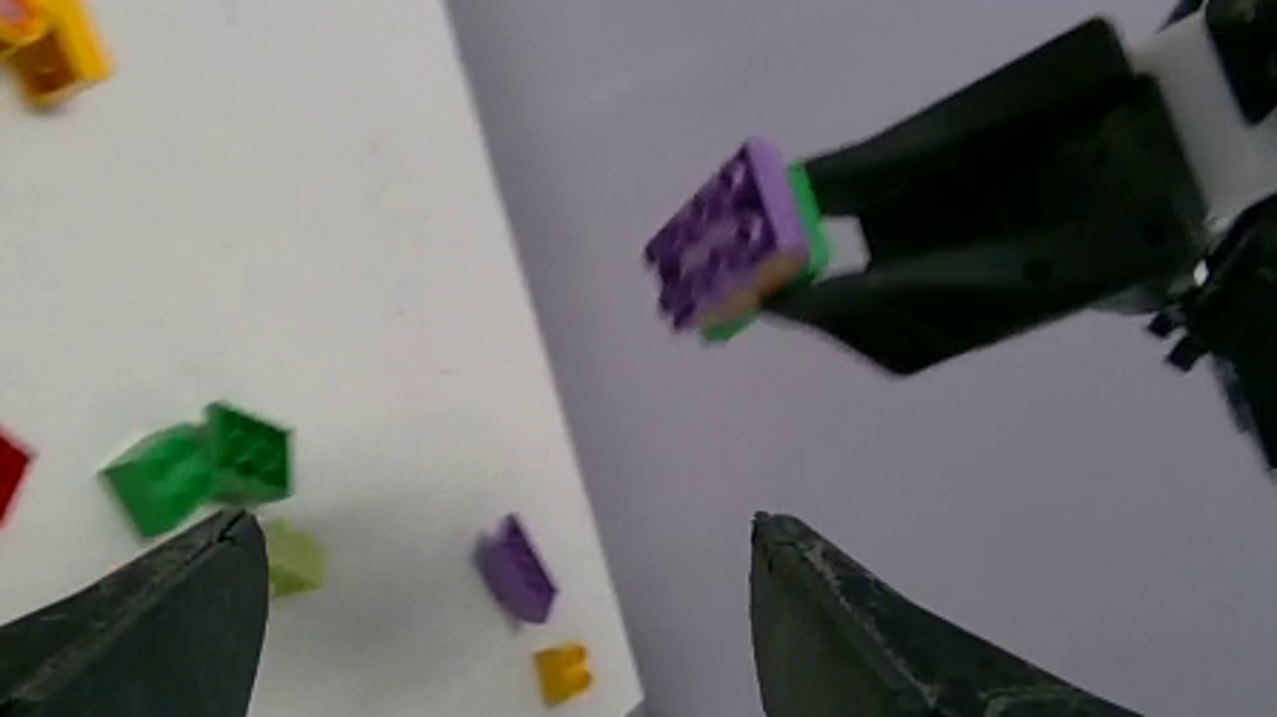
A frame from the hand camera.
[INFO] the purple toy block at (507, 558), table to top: 25mm
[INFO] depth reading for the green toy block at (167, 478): 433mm
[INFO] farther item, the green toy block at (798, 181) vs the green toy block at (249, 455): The green toy block at (249, 455)
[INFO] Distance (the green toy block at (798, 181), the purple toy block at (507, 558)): 387mm
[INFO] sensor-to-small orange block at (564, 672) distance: 698mm
